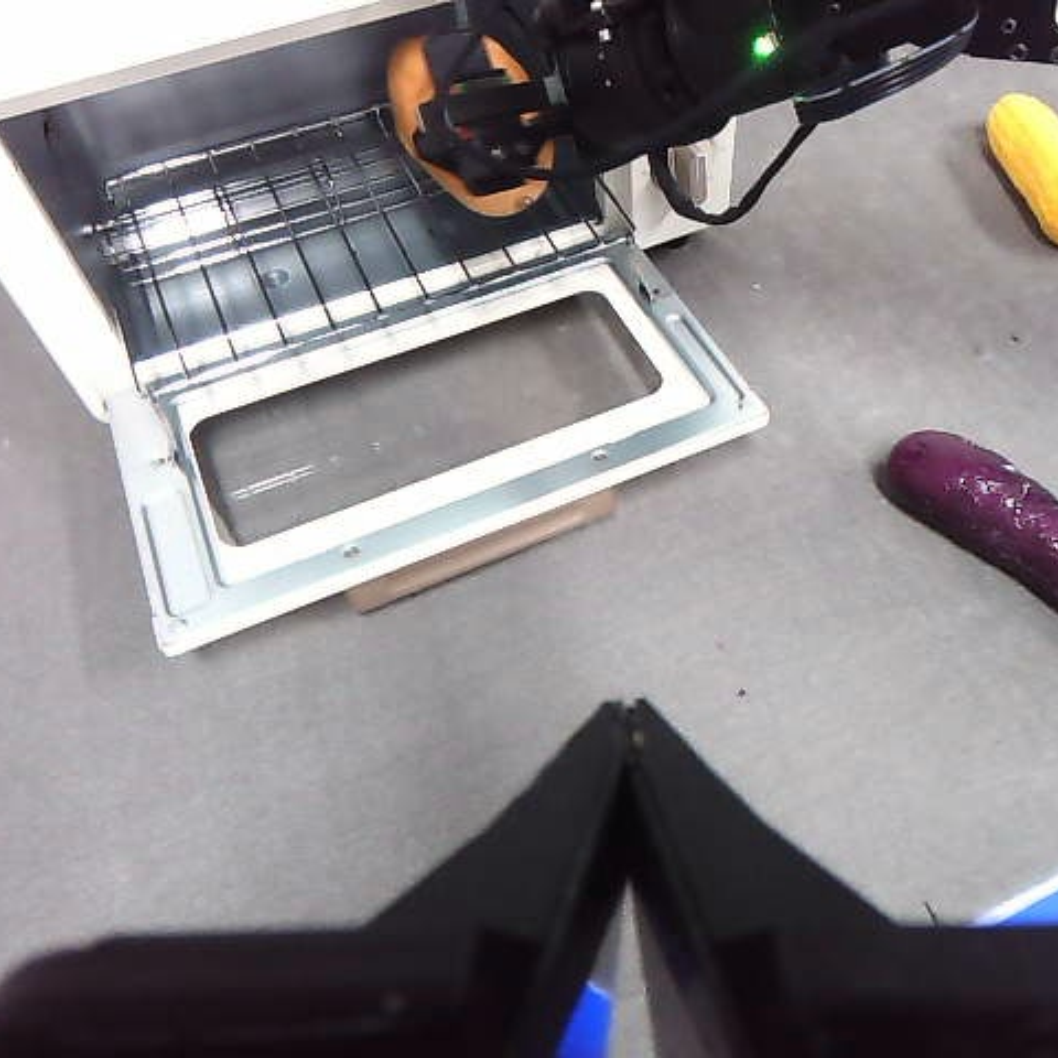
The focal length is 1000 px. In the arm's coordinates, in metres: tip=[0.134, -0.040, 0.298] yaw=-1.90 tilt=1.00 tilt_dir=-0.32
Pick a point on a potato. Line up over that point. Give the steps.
Potato: pixel (413, 87)
Where the gripper would land: below the picture
Gap right in the picture ≈ -0.096 m
Gap up in the picture ≈ 0.384 m
Picture right, in the arm's axes = (cos(yaw), sin(yaw)) = (cos(-1.90), sin(-1.90)) = (-0.323, -0.946)
Picture up, in the arm's axes = (-sin(yaw), cos(yaw)) = (0.946, -0.323)
Move = gap right × picture right + gap up × picture up = -0.096 × (-0.323, -0.946) + 0.384 × (0.946, -0.323) = (0.394, -0.033) m
Target = tip + move = (0.134, -0.040) + (0.394, -0.033) = (0.528, -0.073) m
Length of the move = √(0.394² + (-0.033)²) = 0.395 m
Lined up to begin with (within 0.02 m)? 0.395 ≥ 0.02, so no
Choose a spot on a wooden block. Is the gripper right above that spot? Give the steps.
Wooden block: pixel (481, 558)
Where the gripper would land: below the picture
Gap right in the picture ≈ -0.076 m
Gap up in the picture ≈ 0.232 m
Picture right, in the arm's axes = (cos(yaw), sin(yaw)) = (cos(-1.90), sin(-1.90)) = (-0.323, -0.946)
Picture up, in the arm's axes = (-sin(yaw), cos(yaw)) = (0.946, -0.323)
Move = gap right × picture right + gap up × picture up = -0.076 × (-0.323, -0.946) + 0.232 × (0.946, -0.323) = (0.244, -0.003) m
Target = tip + move = (0.134, -0.040) + (0.244, -0.003) = (0.378, -0.043) m
Length of the move = √(0.244² + (-0.003)²) = 0.244 m
Lined up (within 0.02 m)? 0.244 ≥ 0.02, so no
